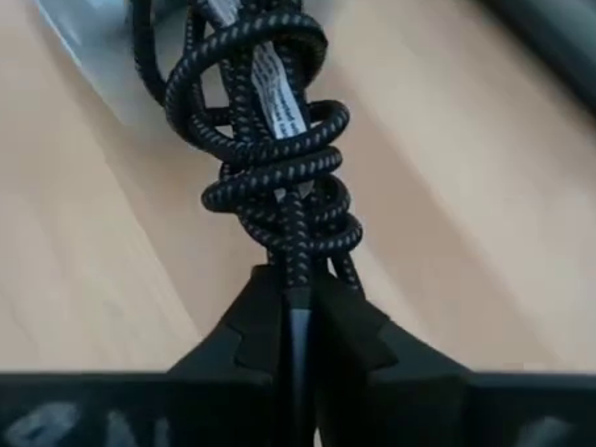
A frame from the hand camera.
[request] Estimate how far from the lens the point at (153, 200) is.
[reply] Close to 21.3 cm.
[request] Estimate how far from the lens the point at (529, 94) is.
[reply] Close to 25.6 cm.
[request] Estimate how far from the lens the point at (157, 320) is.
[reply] Close to 19.6 cm.
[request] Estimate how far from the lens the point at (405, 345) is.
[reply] Close to 7.1 cm.
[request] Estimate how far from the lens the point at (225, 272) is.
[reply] Close to 20.6 cm.
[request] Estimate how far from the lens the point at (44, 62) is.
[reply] Close to 22.9 cm.
